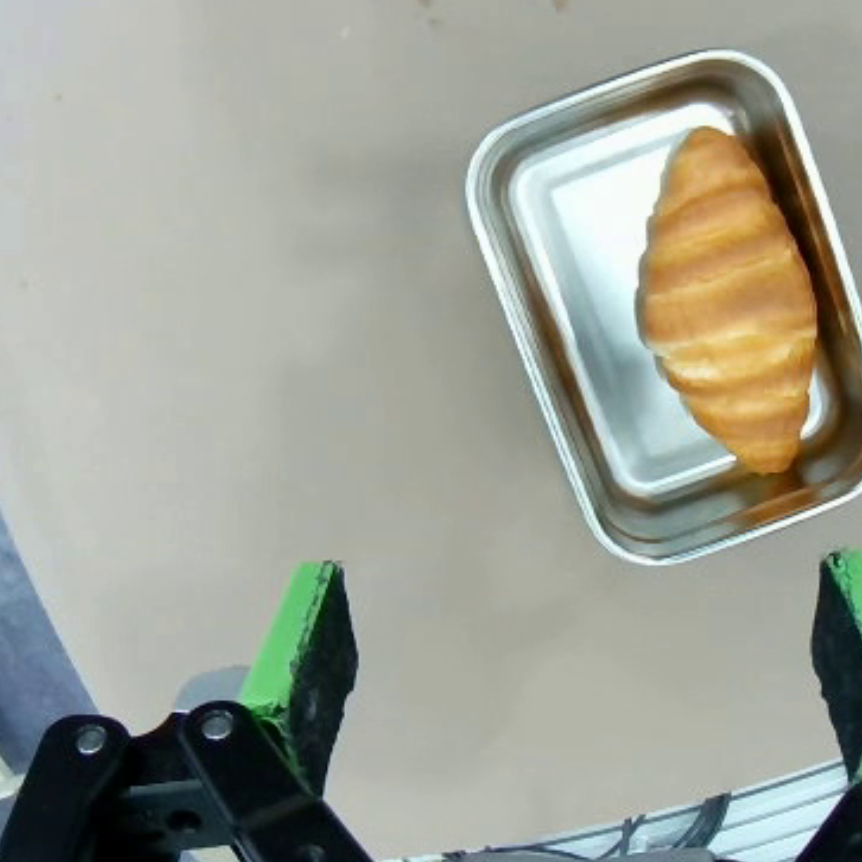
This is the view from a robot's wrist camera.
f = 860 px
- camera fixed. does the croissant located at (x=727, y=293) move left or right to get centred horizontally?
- Left
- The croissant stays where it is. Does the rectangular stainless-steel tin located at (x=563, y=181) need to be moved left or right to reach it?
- Right
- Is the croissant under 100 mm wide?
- Yep
